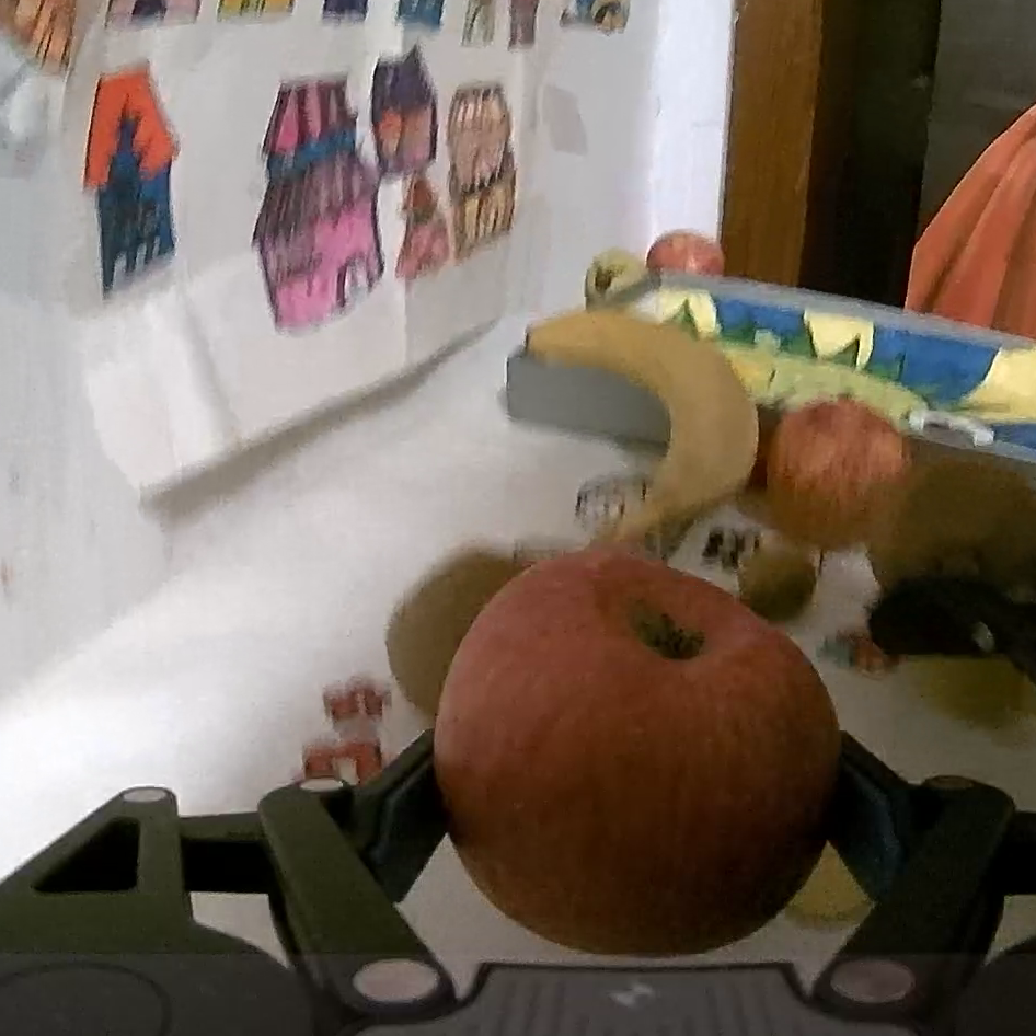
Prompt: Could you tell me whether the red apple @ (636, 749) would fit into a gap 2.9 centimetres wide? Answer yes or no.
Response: no

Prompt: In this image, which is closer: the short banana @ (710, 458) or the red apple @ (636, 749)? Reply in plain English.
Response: It's the red apple.

